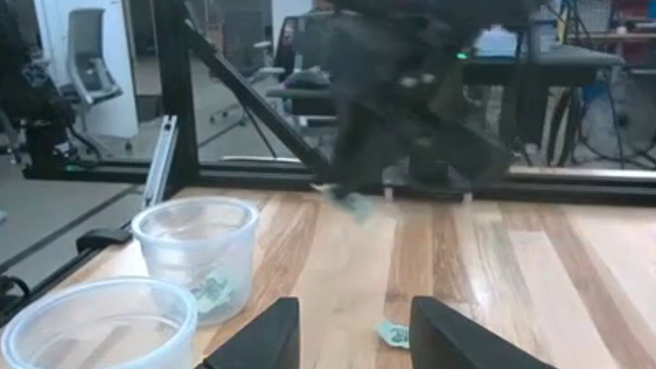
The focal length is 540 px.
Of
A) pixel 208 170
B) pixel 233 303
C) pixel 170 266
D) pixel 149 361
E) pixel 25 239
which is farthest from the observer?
pixel 25 239

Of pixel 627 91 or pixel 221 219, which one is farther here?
pixel 627 91

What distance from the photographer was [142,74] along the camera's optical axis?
409.0cm

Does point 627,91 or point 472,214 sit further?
point 627,91

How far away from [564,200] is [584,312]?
1.012 feet

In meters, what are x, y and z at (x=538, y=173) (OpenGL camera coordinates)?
(0.305, 0.014, -0.797)

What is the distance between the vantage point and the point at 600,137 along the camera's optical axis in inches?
148.44

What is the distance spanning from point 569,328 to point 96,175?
0.718m

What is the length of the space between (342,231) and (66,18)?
369.6 centimetres

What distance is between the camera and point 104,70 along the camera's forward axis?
3.748m

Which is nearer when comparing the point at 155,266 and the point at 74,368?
the point at 74,368

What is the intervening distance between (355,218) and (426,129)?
1.084 feet

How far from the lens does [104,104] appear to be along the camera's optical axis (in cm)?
379.6

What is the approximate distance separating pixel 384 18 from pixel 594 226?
0.457 metres

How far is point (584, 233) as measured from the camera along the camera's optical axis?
0.635 meters

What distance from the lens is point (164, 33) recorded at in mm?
735

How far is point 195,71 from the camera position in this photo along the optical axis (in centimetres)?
77.1

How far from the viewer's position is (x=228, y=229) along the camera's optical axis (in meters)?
0.476

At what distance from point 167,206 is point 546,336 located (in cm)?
34.0

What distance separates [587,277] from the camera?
20.82 inches

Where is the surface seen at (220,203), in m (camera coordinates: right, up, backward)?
(-0.099, -0.018, -0.482)

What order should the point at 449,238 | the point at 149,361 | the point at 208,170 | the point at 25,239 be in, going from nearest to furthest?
the point at 149,361, the point at 449,238, the point at 208,170, the point at 25,239

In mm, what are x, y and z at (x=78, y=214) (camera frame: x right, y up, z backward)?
(-1417, -173, -2955)
